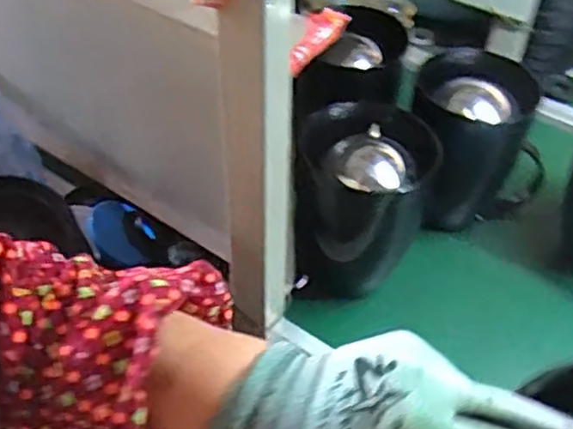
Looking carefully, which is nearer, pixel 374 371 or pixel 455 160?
pixel 374 371

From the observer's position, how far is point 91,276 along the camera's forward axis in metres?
0.371

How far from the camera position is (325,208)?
26.66 inches

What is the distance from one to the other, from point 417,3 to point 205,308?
835 millimetres

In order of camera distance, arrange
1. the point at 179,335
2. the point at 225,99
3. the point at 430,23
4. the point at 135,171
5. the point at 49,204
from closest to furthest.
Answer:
the point at 179,335 → the point at 225,99 → the point at 49,204 → the point at 135,171 → the point at 430,23

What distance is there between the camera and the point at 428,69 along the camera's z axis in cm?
72.3

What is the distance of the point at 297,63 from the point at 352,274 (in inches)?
12.19

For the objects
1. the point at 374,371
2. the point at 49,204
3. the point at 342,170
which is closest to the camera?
the point at 374,371

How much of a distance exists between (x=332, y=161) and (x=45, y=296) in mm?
350

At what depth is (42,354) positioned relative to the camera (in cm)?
34.9

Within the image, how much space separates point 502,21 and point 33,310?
2.653 ft

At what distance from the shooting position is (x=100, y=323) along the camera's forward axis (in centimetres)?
33.7

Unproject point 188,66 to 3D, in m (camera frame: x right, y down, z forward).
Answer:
(-0.079, -0.120, 0.539)

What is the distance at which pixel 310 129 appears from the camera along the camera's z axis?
684 mm

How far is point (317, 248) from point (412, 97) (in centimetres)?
19.2

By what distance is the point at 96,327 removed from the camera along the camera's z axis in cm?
33.6

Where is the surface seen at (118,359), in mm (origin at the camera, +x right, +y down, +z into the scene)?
(-83, 72, 335)

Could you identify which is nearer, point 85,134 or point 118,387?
point 118,387

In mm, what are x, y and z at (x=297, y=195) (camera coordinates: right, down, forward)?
(11, -20, 673)

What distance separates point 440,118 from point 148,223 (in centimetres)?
32.9

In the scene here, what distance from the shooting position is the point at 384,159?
64.9cm

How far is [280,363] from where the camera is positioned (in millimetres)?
334

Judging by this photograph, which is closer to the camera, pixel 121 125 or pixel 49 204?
pixel 49 204
